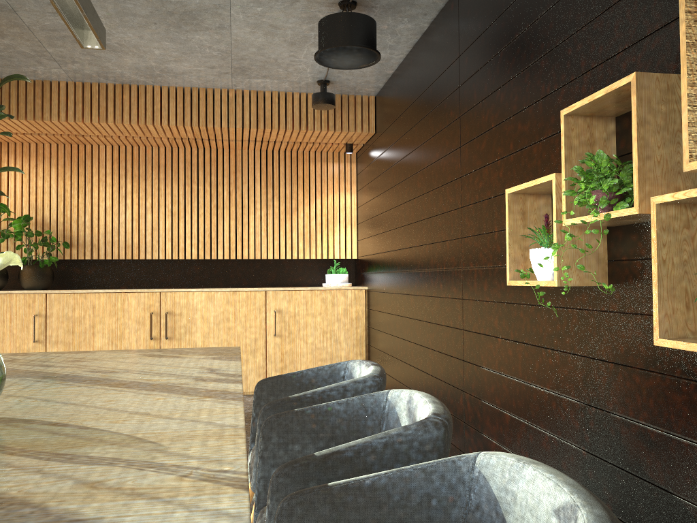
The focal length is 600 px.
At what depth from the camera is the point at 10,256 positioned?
2042 mm

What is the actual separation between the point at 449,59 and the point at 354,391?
9.53 feet

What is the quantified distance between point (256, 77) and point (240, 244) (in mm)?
2288

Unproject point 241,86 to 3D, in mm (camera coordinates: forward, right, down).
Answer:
(6648, -1181, -1923)

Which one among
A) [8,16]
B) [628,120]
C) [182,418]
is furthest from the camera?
[8,16]

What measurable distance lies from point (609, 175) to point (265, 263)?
6219 millimetres

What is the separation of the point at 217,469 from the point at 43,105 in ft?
20.3

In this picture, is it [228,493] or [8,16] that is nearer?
[228,493]

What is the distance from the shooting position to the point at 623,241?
2531 millimetres

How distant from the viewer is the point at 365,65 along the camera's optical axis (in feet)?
15.6

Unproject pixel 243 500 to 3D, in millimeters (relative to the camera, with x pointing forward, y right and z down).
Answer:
(1210, -211, 478)

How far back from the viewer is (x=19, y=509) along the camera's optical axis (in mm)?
1170

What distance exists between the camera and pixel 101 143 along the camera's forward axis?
7.42 meters

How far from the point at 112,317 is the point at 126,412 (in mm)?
5277

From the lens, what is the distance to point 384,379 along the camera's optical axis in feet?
9.30

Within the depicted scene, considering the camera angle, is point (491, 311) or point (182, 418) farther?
point (491, 311)

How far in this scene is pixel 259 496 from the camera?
234 cm

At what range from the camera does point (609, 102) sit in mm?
2362

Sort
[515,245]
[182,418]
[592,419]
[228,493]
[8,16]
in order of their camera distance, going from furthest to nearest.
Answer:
[8,16]
[515,245]
[592,419]
[182,418]
[228,493]

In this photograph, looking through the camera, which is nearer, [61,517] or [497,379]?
[61,517]

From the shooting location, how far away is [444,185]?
4.70 meters

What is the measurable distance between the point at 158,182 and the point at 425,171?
13.0 feet

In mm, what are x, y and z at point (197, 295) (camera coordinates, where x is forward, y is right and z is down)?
(7107, -1775, 405)
